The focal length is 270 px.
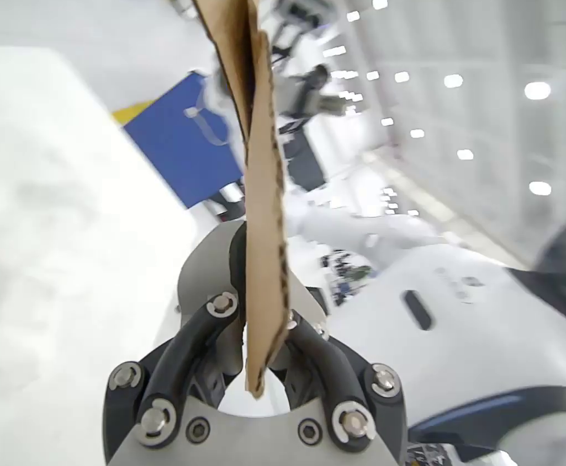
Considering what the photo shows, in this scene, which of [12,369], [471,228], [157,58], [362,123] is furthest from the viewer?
[362,123]

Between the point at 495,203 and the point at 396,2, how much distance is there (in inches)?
171.83

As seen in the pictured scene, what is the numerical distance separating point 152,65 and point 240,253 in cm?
399.6

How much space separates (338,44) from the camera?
21.565 ft

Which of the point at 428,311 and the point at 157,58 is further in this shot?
the point at 157,58

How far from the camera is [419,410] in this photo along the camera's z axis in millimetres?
337

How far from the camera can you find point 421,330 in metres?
0.371

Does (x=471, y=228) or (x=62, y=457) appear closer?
(x=62, y=457)

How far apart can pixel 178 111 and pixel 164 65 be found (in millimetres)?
2809

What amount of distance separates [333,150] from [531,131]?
13.272 ft

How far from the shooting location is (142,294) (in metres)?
0.508

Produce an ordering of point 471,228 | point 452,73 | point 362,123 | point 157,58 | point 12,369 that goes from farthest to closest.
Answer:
point 362,123 → point 471,228 → point 452,73 → point 157,58 → point 12,369

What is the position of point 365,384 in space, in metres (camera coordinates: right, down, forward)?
(0.023, 0.042, 0.073)

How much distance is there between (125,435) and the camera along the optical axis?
0.056 metres

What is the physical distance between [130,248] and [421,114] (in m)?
7.256

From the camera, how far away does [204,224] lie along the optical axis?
2547 millimetres

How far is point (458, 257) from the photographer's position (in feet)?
1.419

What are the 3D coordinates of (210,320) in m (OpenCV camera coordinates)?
(-0.023, 0.028, 0.082)

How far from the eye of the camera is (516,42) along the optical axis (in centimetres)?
372.2

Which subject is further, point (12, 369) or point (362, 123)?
point (362, 123)

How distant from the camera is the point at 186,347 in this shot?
0.073m

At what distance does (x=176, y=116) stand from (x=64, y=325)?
1429 millimetres

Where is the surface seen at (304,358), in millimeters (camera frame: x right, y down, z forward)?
(7, 37, 78)
